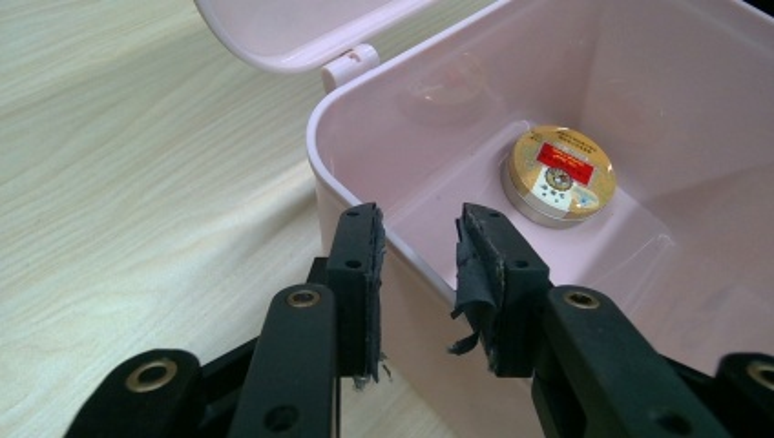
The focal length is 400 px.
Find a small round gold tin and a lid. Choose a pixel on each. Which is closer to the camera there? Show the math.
Small round gold tin: pixel (557, 176), depth ≈ 25.4 cm
Lid: pixel (285, 33), depth ≈ 18.4 cm
Depths: 18.4 < 25.4
Closer: lid
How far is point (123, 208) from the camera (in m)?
0.23
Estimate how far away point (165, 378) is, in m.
0.06
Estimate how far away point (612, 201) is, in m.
0.28
